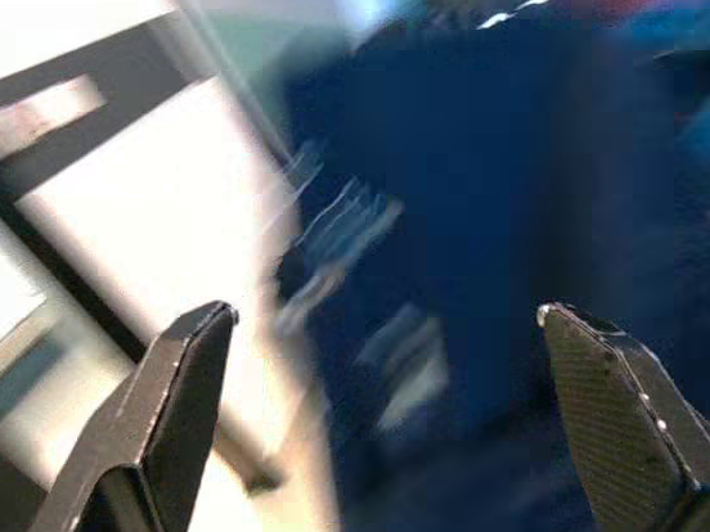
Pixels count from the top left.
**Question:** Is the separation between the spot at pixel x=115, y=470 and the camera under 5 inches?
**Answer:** Yes.

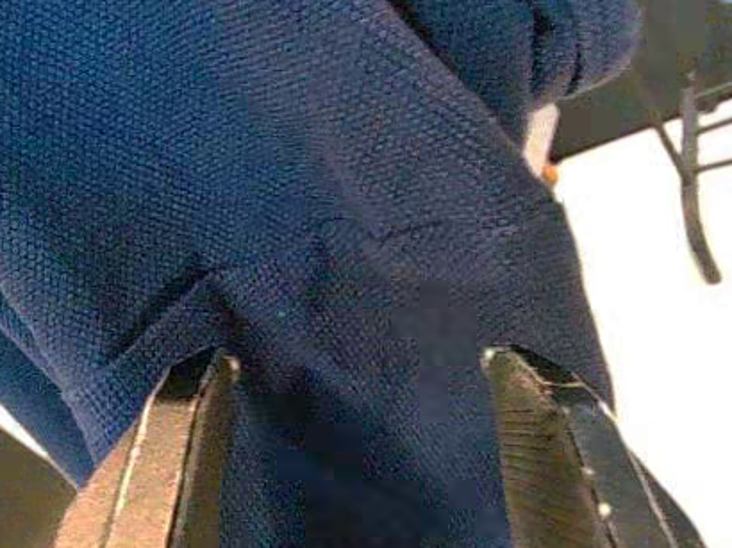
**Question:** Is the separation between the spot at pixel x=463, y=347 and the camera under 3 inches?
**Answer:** No.

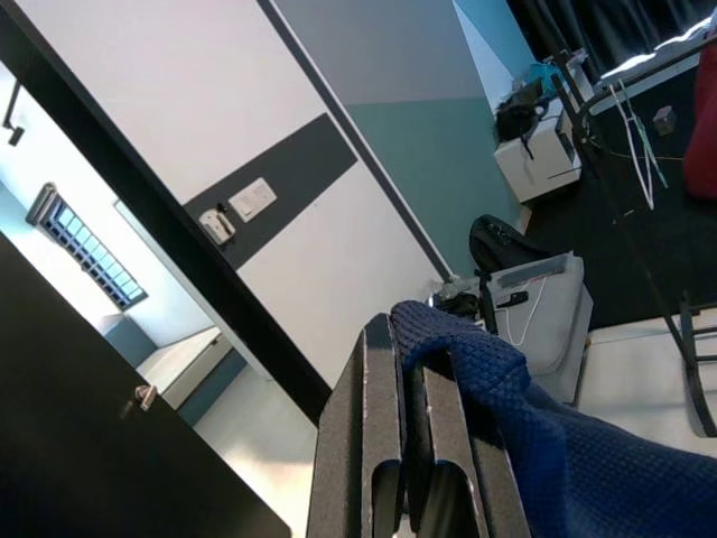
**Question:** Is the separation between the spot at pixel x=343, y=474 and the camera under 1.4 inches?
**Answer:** No.

